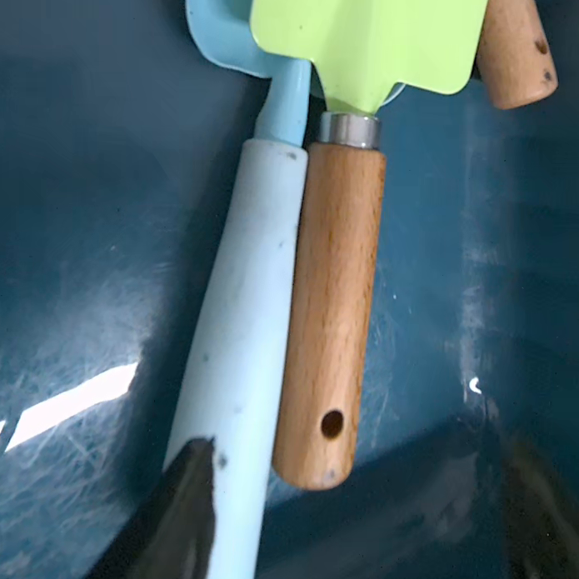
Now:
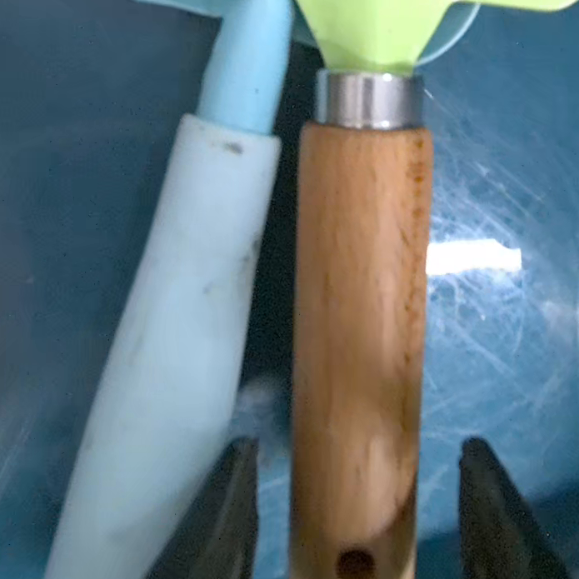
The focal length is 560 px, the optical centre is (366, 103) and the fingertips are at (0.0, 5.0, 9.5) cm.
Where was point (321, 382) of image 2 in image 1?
[322, 300]
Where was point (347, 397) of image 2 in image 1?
[337, 309]
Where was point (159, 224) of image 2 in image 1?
[239, 205]
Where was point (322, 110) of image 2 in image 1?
[327, 136]
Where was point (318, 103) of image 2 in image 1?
[323, 132]
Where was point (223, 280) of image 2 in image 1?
[285, 239]
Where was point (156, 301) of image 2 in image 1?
[246, 250]
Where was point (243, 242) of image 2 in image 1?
[294, 217]
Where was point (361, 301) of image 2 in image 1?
[350, 249]
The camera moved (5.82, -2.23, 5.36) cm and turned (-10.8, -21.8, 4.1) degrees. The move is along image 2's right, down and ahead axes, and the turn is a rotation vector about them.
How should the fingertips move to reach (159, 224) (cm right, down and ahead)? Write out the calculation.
Same point in image 1: (239, 205)
Lens distortion: small
Without the rotation = (239, 205) rotated by (10.8, 21.8, -4.1) degrees = (459, 98)
Parallax in x = 459 - 159 = 300 px
Pixels from centre = 459 - 366 = 93 px
Depth = (focal length · move right - pixels from centre · move ahead) / parallax = (560 · 5.82 - 93 · 5.36) / 300 = (3259.2 - 498.48) / 300 = 2760.72 / 300 = 9.2 cm
Right of the camera = (x - centre x) · depth / focal length = (159 - 366) · 9.2 / 560 = -3.4 cm
Down from the camera = (y - centre y) · depth / focal length = (224 - 103) · 9.2 / 560 = 2.0 cm
From the fingertips = (right, down, depth) - fingertips = (-3.4, 2.0, 9.2) - (0.0, 5.0, 9.5) = (-3.4, -3.0, -0.3) cm
Between the fingers? no
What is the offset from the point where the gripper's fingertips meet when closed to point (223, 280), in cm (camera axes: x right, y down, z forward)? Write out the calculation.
Same point in image 1: (285, 239)
Lens distortion: small
Without the rotation = (285, 239) rotated by (10.8, 21.8, -4.1) degrees = (507, 129)
Parallax in x = 507 - 223 = 284 px
Pixels from centre = 507 - 366 = 141 px
Depth = (focal length · move right - pixels from centre · move ahead) / parallax = (560 · 5.82 - 141 · 5.36) / 284 = (3259.2 - 755.76) / 284 = 2503.44 / 284 = 8.8 cm
Right of the camera ≈ -2.2 cm
Down from the camera ≈ 2.6 cm
From the fingertips = (right, down, depth) - fingertips = (-2.2, 2.6, 8.8) - (0.0, 5.0, 9.5) = (-2.2, -2.4, -0.7) cm
Between the fingers? no
